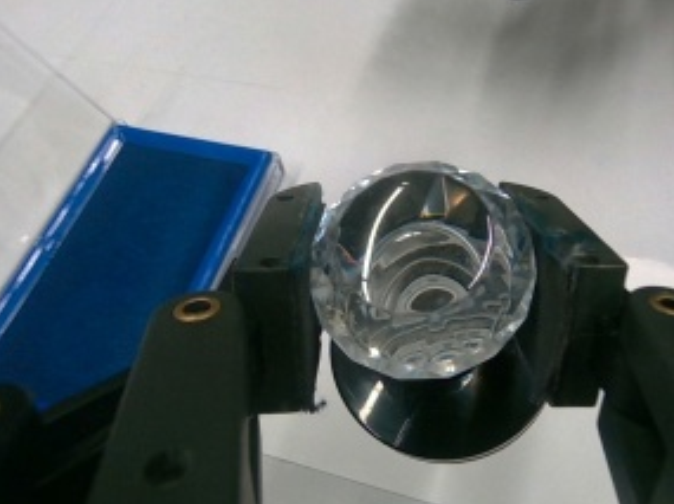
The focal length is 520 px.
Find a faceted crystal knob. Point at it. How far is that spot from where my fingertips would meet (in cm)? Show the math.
Where the fingertips would meet: pixel (406, 238), depth ≈ 10.8 cm
Faceted crystal knob: pixel (422, 273), depth ≈ 9.3 cm
Ahead = object depth − fingertip depth = 9.3 − 10.8 = -1.5 cm
Right of the fingertips ≈ 0.2 cm
Down from the fingertips ≈ 0.7 cm
Straight-line distance = √(ahead² + right² + down²) = √((-1.5)² + 0.2² + 0.7²) = 1.7 cm
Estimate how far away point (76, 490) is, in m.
0.064
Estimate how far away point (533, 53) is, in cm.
26.1
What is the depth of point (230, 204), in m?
0.218
